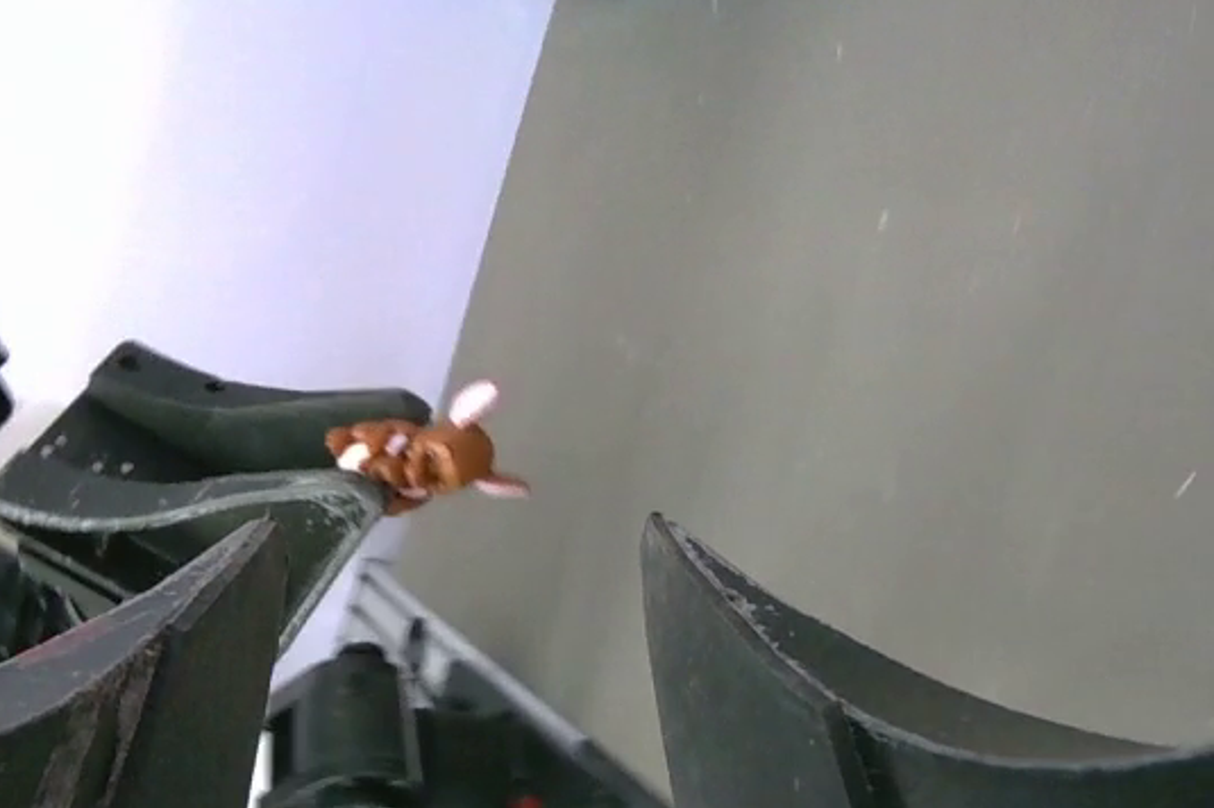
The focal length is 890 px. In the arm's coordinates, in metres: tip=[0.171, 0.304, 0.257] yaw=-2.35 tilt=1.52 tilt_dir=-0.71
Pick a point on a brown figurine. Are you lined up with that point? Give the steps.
Brown figurine: pixel (434, 459)
Going straight down, the gripper lands at: (1168, 739)
Offset right in the image: about -0.059 m
Offset up in the image: about 0.056 m
Image right, in the arm's axes = (cos(yaw), sin(yaw)) = (cos(-2.35), sin(-2.35)) = (-0.703, -0.711)
Image up, in the arm's axes = (-sin(yaw), cos(yaw)) = (0.711, -0.703)
Move = offset right * image right + offset up * image up = -0.059 * (-0.703, -0.711) + 0.056 * (0.711, -0.703) = (0.081, 0.003) m
Goal = tip + move = (0.171, 0.304) + (0.081, 0.003) = (0.252, 0.307) m
Length of the move = sqrt(0.081^2 + 0.003^2) = 0.081 m
Lined up (within 0.02 m)? 0.081 >= 0.02, so no
